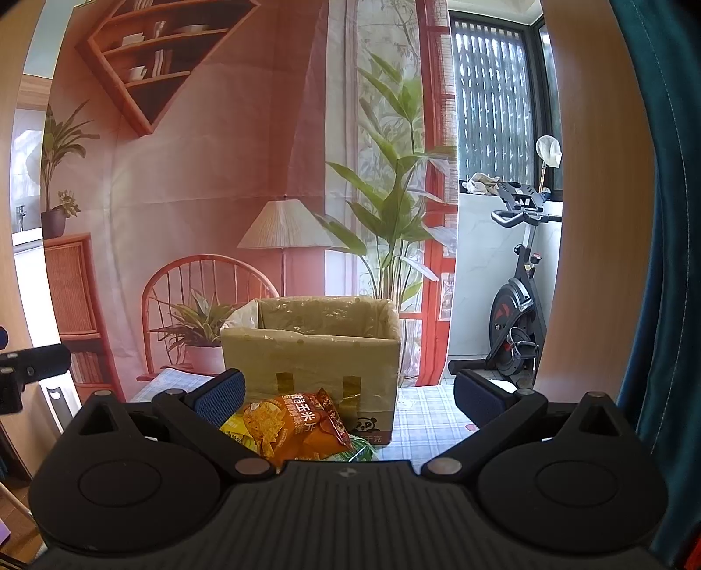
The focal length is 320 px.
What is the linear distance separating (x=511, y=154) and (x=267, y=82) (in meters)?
1.744

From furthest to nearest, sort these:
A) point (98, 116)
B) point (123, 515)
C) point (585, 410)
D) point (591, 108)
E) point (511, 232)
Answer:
point (511, 232) > point (98, 116) > point (591, 108) > point (585, 410) > point (123, 515)

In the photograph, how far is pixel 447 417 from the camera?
24.46 inches

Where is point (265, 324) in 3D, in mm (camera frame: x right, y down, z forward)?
(-179, 73, 702)

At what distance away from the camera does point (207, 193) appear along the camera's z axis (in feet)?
2.376

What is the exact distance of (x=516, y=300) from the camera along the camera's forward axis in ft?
4.660

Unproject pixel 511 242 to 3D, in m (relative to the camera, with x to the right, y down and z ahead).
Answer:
(0.959, -0.285, 1.732)

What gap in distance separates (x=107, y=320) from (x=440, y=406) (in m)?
0.886

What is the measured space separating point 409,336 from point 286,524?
3.006 ft

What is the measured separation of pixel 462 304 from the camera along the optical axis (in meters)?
1.845

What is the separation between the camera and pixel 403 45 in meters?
0.725

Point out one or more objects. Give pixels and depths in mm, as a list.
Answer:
- green packet [357, 454]: 422 mm
- orange corn-chip snack bag [294, 423]: 372 mm
- black exercise bike [517, 316]: 1346 mm

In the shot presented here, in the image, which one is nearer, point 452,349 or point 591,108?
point 591,108

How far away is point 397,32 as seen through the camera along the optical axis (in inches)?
27.97

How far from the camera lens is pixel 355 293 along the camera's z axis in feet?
2.882

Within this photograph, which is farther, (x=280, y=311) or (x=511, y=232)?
(x=511, y=232)

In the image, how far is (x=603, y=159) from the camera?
0.406m

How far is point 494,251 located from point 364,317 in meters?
1.381
